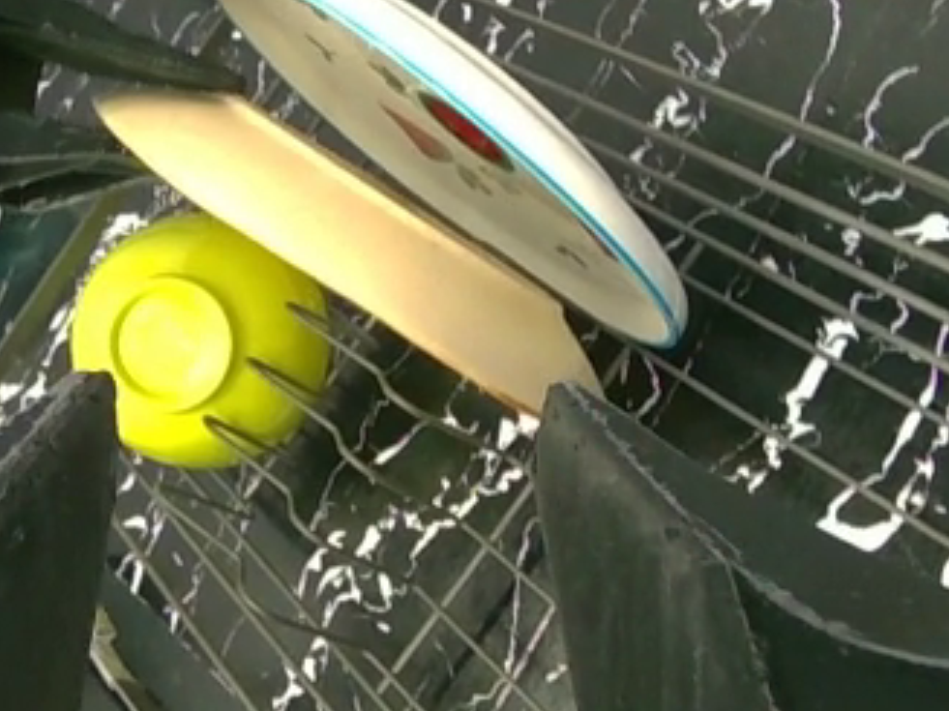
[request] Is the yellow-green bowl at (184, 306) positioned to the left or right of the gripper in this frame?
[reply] Left
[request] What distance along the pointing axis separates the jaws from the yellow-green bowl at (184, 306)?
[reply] 18.8 cm
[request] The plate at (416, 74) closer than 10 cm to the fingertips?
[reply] No
